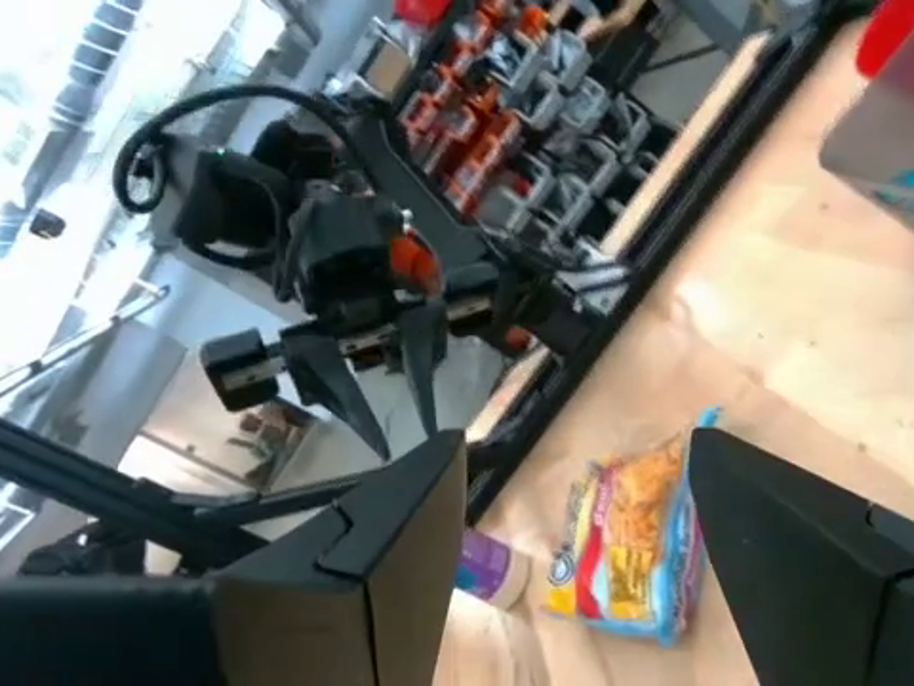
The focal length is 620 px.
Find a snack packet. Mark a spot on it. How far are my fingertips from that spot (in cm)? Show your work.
Where the fingertips would meet: at (577, 453), depth ≈ 10.9 cm
Snack packet: at (631, 553), depth ≈ 34.1 cm
Forward = object depth − fingertip depth = 34.1 − 10.9 = 23.2 cm
Right of the fingertips ≈ 5.2 cm
Down from the fingertips ≈ 9.5 cm
Distance = √(forward² + right² + down²) = √(23.2² + 5.2² + 9.5²) = 25.6 cm
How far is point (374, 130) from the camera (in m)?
0.633
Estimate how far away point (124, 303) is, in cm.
461.3
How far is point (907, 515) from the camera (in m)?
0.264
